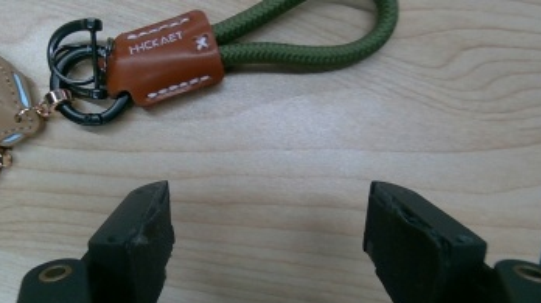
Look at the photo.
Question: What's the depth of the brown leather tag at [164, 59] in this frame?
Answer: 11cm or so.

Question: How long is the brown leather tag at [164, 59], measured along its longest visible side?
Answer: That's around 4cm.

Question: 1cm wide hole, the brown leather tag at [164, 59] pass or not
Reply YES or NO.
Answer: NO

